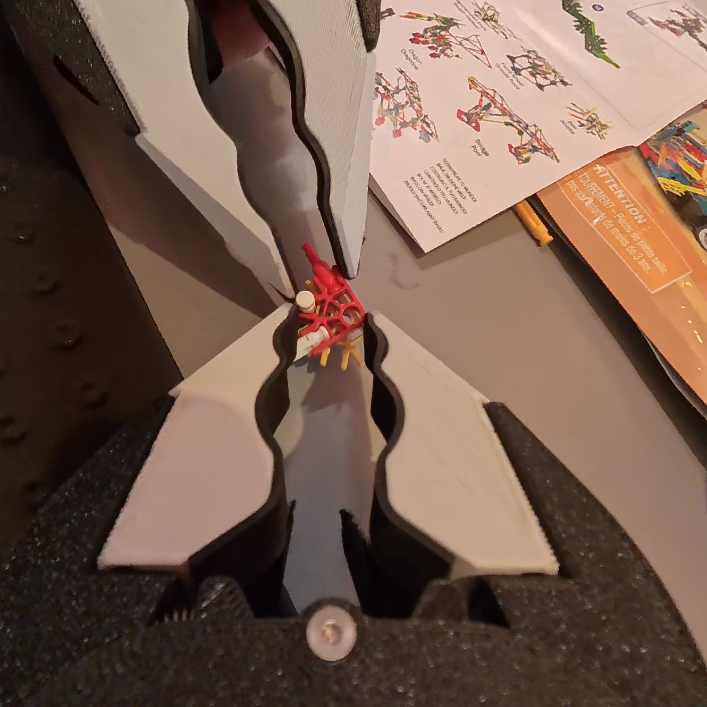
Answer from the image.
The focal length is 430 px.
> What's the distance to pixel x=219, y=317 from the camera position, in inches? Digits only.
6.7
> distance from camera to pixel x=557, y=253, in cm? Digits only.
21.5
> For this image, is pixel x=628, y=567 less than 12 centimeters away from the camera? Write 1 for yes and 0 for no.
1
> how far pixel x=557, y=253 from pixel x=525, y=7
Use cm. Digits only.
16.0
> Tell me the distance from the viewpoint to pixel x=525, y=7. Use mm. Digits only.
259
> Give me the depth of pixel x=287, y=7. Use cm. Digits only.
11.0
